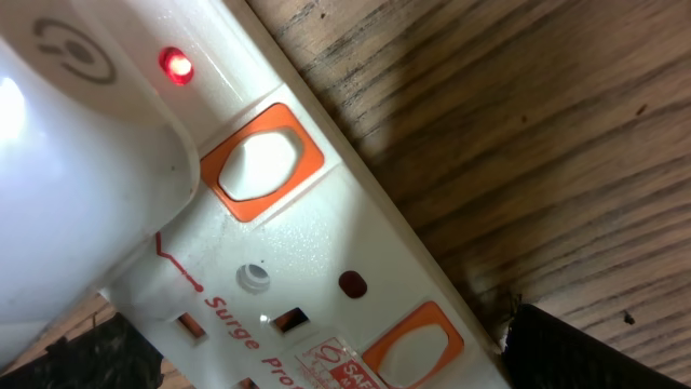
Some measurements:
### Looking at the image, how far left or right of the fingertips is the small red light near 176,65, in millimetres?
Left by 30 mm.

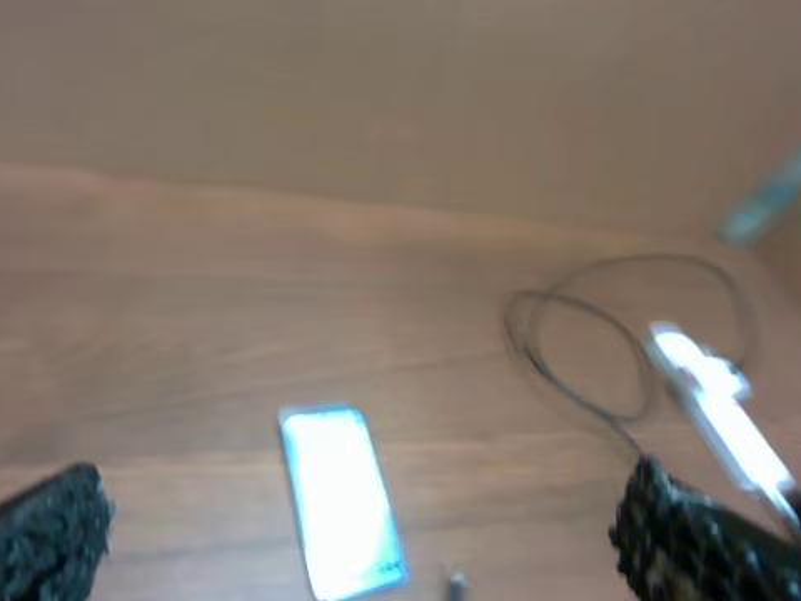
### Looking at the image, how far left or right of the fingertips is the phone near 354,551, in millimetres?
Left by 14 mm.

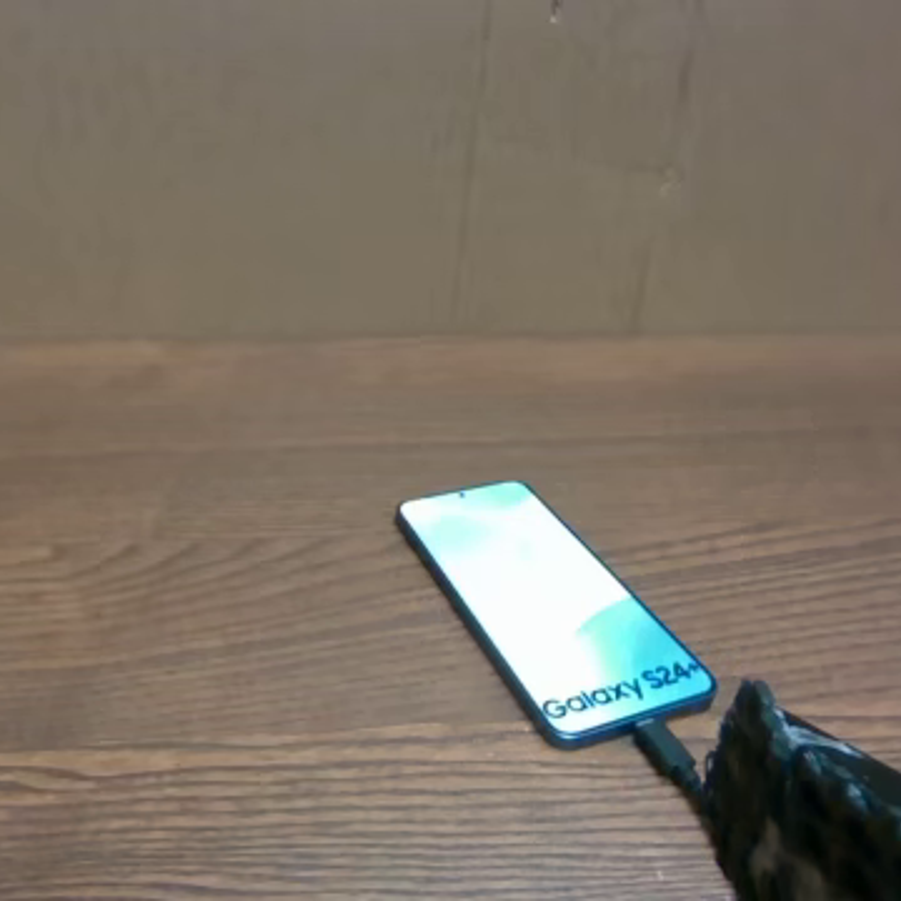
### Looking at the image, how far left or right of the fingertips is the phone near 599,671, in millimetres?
Right by 101 mm.

